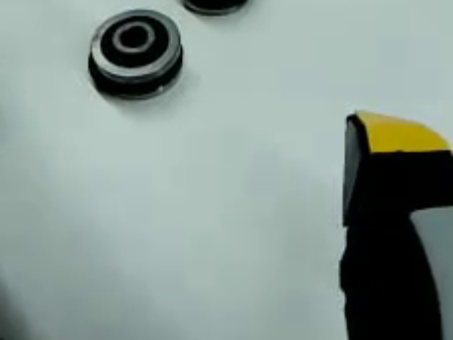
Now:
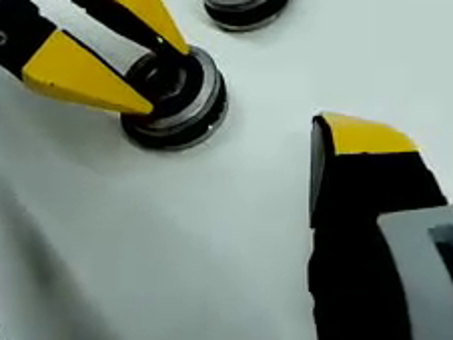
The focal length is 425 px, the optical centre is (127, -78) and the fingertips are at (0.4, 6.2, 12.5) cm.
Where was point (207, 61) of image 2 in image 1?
[173, 30]
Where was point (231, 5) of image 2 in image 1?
out of view
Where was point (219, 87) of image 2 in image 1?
[178, 55]
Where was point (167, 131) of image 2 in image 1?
[126, 79]
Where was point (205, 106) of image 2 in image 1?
[164, 67]
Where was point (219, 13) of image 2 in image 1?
out of view
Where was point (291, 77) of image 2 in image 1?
[241, 61]
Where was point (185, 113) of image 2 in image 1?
[145, 68]
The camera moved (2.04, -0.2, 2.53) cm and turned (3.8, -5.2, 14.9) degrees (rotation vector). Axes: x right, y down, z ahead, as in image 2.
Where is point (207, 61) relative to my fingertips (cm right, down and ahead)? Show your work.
Same point in image 1: (173, 30)
Lens distortion: small
With the camera's turn undone = (173, 30) rotated by (-3.8, 5.2, -14.9) degrees = (244, 41)
Disparity in x = 244 - 207 = 37 px
Pixels from centre = 244 - 127 = 117 px
Depth = (focal length * move right - pixels from centre * move ahead) / disparity = (425 * 2.04 - 117 * 2.53) / 37 = (867 - 296.01) / 37 = 570.99 / 37 = 15.4 cm
Right of the camera ~ 3.0 cm
Down from the camera ~ 5.3 cm
From the fingertips = (right, down, depth) - fingertips = (3.0, 5.3, 15.4) - (0.4, 6.2, 12.5) = (2.6, -0.9, 2.9) cm
Would the fingertips close on that exact spot? no
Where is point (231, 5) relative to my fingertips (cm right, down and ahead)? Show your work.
Same point in image 1: out of view, so can't triangulate
Depth by eye ~ 17.6 cm
Right of the camera = (x - centre x) * depth / focal length = (231 - 127) * 17.6 / 425 = 4.3 cm
Down from the camera = (y - centre y) * depth / focal length = (5 - (-78)) * 17.6 / 425 = 3.4 cm
From the fingertips = (right, down, depth) - fingertips = (4.3, 3.4, 17.6) - (0.4, 6.2, 12.5) = (3.9, -2.8, 5.1) cm
Would the fingertips close on that exact spot? no
